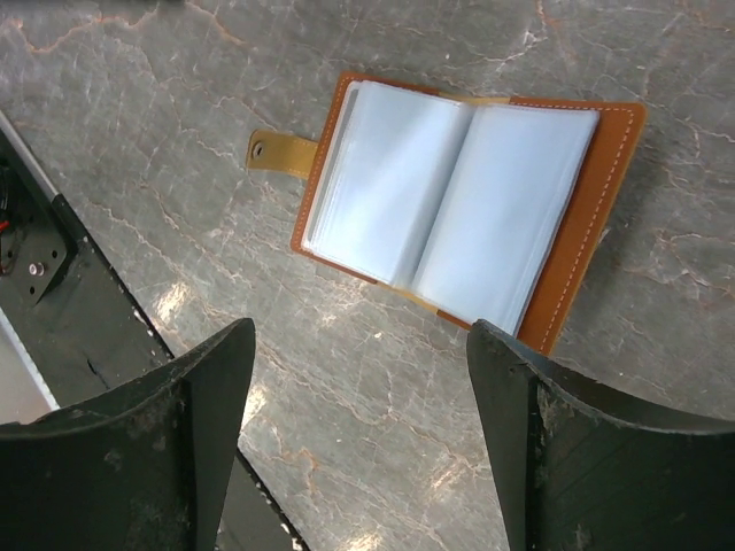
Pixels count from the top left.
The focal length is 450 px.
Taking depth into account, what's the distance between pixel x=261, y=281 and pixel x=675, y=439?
24.6 centimeters
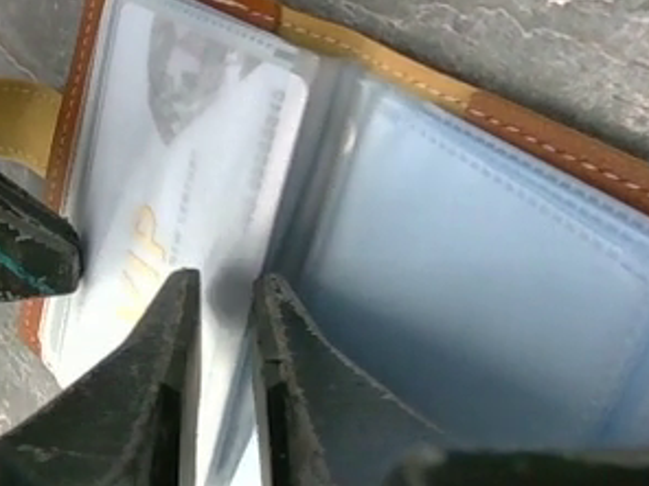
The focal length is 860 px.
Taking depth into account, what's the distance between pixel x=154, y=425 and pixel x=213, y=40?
8.7 centimeters
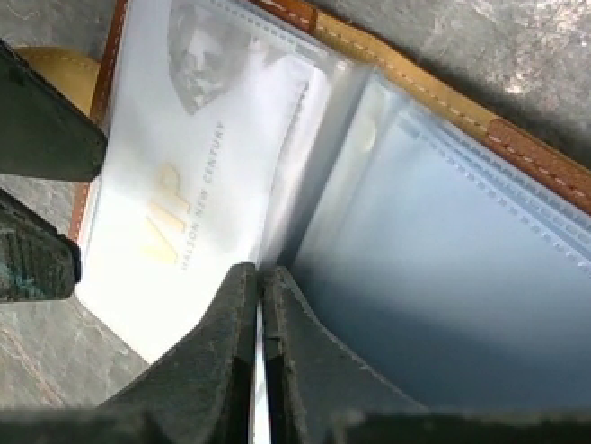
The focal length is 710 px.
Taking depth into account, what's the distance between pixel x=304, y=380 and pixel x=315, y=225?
5.5 centimeters
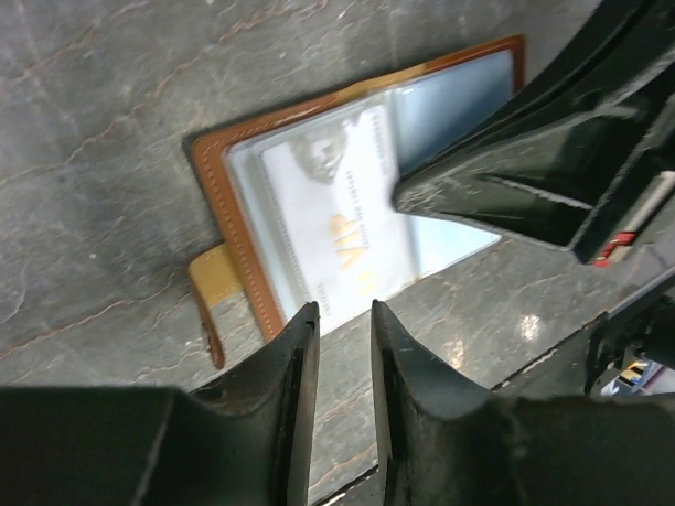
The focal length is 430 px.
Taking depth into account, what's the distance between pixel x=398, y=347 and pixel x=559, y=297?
27.4 centimeters
